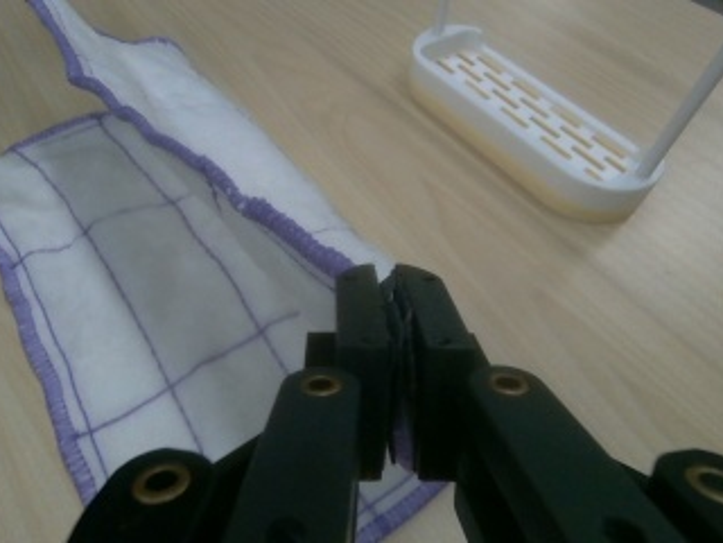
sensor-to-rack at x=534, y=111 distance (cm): 30
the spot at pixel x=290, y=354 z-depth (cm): 21
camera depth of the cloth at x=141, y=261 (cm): 23
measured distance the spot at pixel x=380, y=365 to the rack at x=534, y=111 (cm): 27
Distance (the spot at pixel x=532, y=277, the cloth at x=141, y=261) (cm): 19
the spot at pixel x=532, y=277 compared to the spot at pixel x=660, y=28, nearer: spot at pixel x=532, y=277
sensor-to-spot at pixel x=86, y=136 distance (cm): 27
